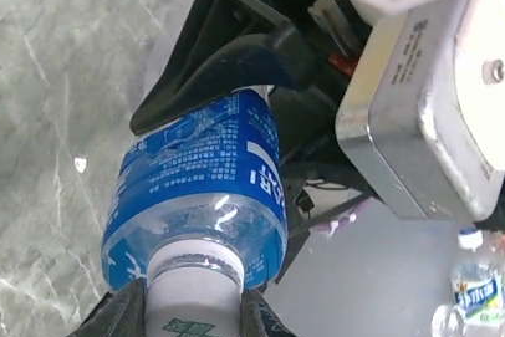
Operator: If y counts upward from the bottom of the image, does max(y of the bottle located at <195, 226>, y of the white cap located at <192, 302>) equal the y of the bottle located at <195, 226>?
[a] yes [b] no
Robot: [a]
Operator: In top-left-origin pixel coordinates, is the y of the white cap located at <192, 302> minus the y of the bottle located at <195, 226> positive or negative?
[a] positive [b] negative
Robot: [a]
